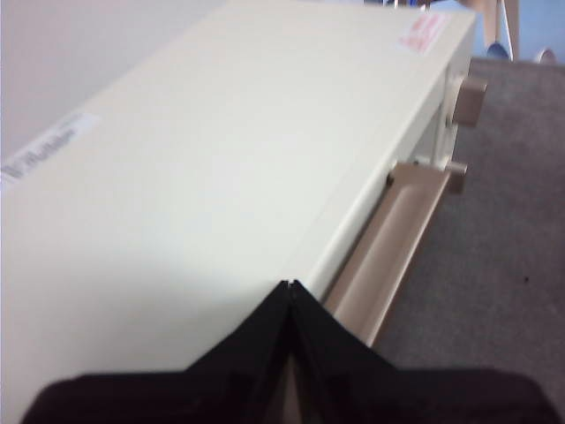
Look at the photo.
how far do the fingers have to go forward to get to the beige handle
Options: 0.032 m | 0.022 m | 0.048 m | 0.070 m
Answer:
0.048 m
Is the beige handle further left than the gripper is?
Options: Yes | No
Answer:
No
